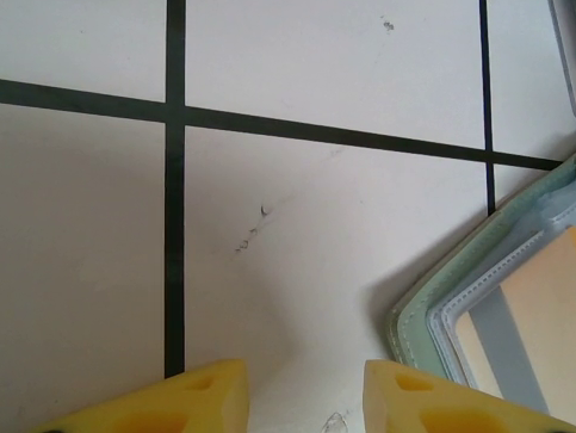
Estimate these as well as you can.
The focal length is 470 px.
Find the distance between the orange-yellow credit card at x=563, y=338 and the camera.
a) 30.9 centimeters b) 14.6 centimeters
b)

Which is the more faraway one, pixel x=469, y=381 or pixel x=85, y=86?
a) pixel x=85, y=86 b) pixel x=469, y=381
b)

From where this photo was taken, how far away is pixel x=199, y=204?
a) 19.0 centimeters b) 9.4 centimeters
b)

